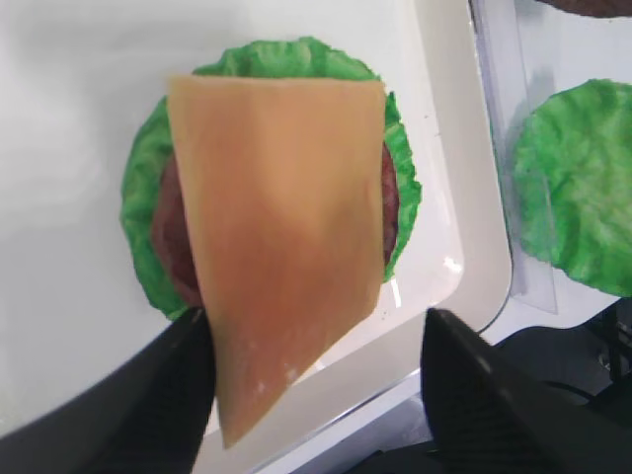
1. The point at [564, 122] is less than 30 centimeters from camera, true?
Yes.
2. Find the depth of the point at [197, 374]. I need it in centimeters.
10.3 centimeters.
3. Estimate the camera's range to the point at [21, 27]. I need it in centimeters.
15.5 centimeters.
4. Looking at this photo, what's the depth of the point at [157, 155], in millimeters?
157 millimeters.
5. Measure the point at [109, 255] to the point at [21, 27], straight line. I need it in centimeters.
8.1 centimeters.
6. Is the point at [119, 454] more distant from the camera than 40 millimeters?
Yes.
